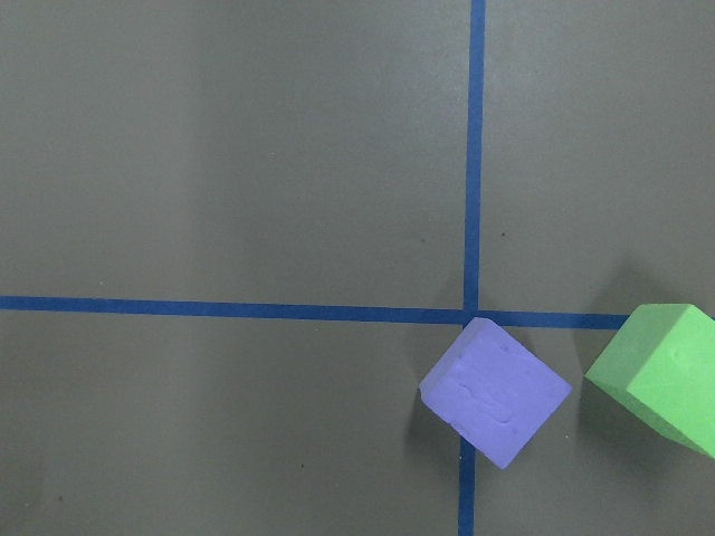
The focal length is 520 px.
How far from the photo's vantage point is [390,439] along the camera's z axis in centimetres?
34.8

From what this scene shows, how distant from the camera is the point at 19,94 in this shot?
15.22 inches

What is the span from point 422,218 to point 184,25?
227mm

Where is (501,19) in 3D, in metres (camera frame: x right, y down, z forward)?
(0.101, -0.174, 0.363)

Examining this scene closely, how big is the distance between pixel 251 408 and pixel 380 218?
0.16 meters

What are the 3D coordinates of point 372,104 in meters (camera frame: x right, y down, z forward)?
(0.010, -0.115, 0.366)

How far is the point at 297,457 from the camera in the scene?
35.2 cm

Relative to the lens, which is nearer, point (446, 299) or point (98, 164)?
point (446, 299)

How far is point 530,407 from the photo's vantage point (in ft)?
0.94

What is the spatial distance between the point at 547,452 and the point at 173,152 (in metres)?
0.33

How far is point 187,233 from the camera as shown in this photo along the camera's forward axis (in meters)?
0.37

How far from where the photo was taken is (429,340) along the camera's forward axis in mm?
351

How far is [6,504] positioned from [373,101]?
1.275ft

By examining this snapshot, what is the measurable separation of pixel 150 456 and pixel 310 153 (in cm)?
24.0

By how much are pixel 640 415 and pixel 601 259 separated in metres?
0.10

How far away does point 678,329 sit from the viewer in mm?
281

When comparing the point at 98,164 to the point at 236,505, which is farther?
the point at 98,164

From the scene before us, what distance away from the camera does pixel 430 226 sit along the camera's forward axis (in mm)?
357

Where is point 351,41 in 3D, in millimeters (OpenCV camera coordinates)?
(-5, -161, 370)

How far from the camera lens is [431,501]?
34.3 cm

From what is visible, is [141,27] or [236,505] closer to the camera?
[236,505]
